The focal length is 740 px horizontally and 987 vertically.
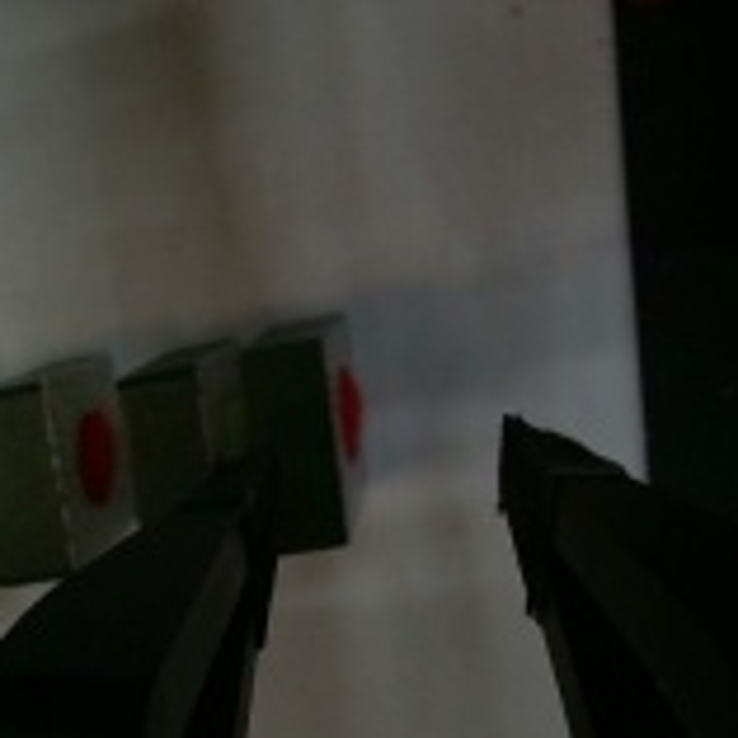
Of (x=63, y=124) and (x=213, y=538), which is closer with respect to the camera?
(x=213, y=538)

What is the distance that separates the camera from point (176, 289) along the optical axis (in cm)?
19.6

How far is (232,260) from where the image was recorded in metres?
0.194

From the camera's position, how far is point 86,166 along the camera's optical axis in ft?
0.636

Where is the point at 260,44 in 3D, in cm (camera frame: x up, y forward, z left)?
(6.1, 18.6, 2.7)

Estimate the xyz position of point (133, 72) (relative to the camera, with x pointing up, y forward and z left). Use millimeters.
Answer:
(57, 189, 61)

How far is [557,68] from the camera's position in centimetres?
18.0

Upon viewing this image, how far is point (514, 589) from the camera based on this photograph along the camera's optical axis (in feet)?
0.652

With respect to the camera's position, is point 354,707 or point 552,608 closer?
point 552,608

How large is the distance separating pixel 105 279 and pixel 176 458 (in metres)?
0.058

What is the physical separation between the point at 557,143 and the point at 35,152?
13.6cm

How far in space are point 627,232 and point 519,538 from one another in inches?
3.04

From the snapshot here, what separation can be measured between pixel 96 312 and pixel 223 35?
6.5cm

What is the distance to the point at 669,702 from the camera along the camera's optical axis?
8.5 centimetres

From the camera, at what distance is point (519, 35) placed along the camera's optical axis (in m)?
0.180

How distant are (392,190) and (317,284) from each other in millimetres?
27

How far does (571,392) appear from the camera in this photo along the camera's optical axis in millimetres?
190

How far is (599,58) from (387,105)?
0.171 ft

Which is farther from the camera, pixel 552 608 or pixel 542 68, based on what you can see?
pixel 542 68

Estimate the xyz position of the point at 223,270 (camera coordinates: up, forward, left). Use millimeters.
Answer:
(20, 194, 39)

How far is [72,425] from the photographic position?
6.86 inches
